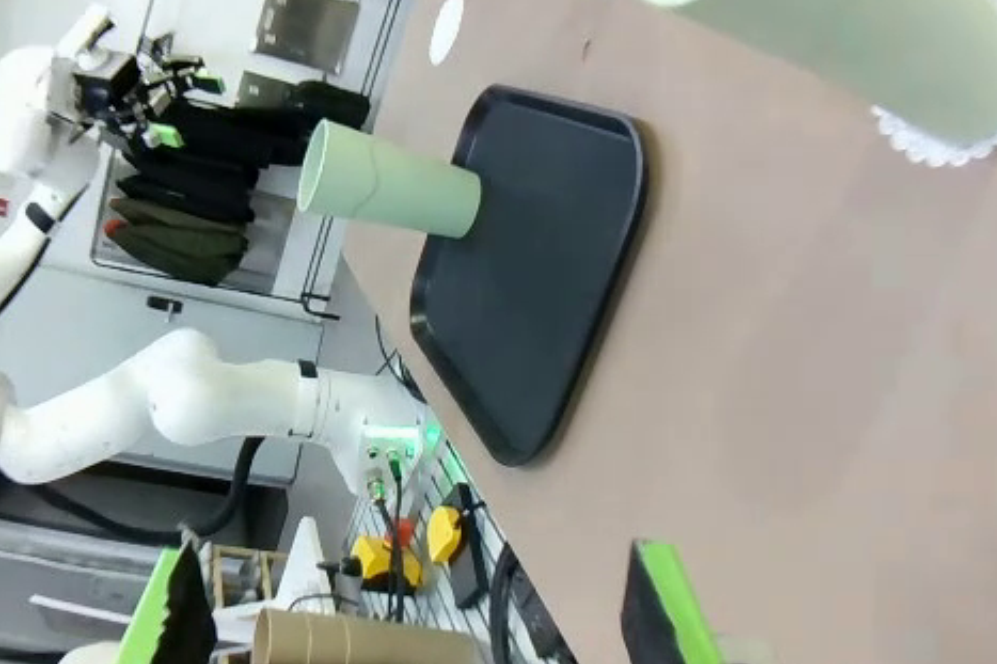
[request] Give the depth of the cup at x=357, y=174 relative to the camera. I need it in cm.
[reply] I'd estimate 66.1 cm.
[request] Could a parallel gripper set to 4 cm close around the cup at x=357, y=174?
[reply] No
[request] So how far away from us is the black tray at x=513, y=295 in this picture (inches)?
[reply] Depth: 24.4 in.
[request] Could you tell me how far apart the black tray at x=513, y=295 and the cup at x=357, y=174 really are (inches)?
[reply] Close to 6.8 in.
